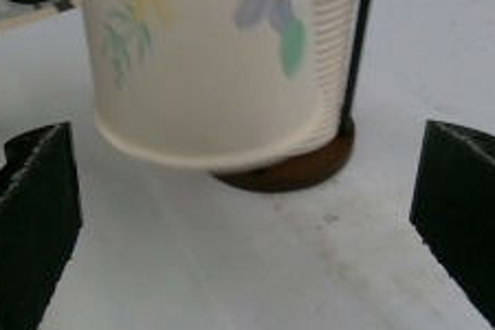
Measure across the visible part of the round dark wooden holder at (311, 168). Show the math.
True size ≈ 7.7 cm
Edge pixels: (243, 188), (352, 143)
Apparent size = √((352 - 243)² + (188 - 143)²) = 118 px
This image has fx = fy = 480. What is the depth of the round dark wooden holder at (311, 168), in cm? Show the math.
Depth = focal length × true size / apparent size = 480 × 7.7 / 118 = 31.3 cm
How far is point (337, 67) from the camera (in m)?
0.271
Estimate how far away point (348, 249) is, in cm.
25.4
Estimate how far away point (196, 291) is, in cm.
24.2
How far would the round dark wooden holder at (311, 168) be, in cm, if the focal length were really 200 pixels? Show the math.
Depth = focal length × true size / apparent size = 200 × 7.7 / 118 = 13.1 cm
